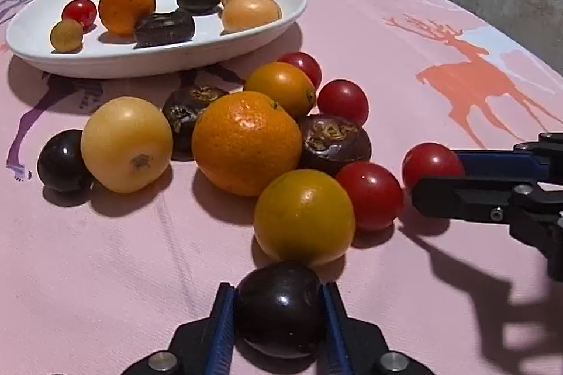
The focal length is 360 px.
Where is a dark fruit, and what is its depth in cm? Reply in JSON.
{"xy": [276, 307], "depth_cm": 10.6}
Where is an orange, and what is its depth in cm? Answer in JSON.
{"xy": [244, 141], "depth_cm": 13.1}
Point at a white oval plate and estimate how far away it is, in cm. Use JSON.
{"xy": [107, 56], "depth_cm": 16.9}
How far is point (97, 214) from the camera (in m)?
0.147
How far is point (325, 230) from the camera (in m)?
0.123
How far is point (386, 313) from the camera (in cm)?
13.1
